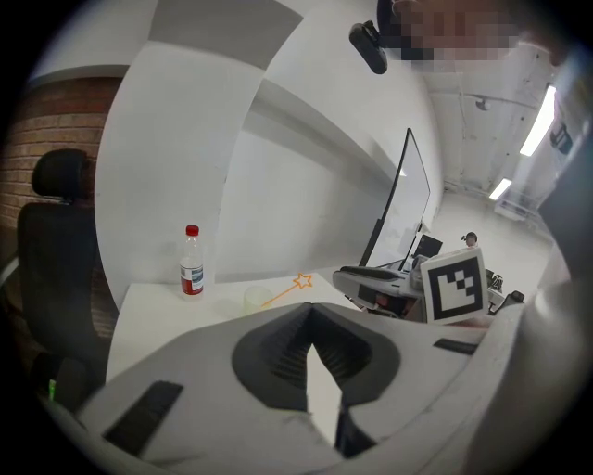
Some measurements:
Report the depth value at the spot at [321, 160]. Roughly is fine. It's 0.68 m away.
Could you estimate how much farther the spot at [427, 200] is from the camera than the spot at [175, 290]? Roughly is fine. The spot at [427, 200] sits 1.01 m further back.
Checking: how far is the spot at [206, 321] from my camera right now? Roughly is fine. It's roughly 0.29 m from the lens.
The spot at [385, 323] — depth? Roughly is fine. About 0.06 m.
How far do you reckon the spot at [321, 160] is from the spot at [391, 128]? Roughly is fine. 0.59 m or so.
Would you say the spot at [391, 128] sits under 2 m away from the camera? Yes.
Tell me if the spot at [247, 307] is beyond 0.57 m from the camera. No.
